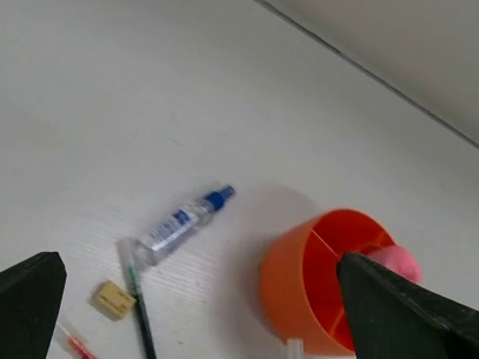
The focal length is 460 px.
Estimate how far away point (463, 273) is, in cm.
68.5
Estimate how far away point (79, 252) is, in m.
0.427
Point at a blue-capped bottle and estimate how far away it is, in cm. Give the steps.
Position in the image: (195, 213)
Edge pixels: (175, 211), (193, 234)
Size in the image = sqrt((193 - 175)^2 + (234 - 211)^2) = 29 px
True size: about 3.1 cm
Distance = focal length * true size / size in the image = 460 * 3.1 / 29 = 49.2 cm
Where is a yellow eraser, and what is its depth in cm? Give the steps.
Position in the image: (112, 299)
Edge pixels: (98, 289), (128, 311)
Size in the image = sqrt((128 - 98)^2 + (311 - 289)^2) = 37 px
True size: about 3.4 cm
Distance = focal length * true size / size in the image = 460 * 3.4 / 37 = 42.3 cm
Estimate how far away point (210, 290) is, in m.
0.479
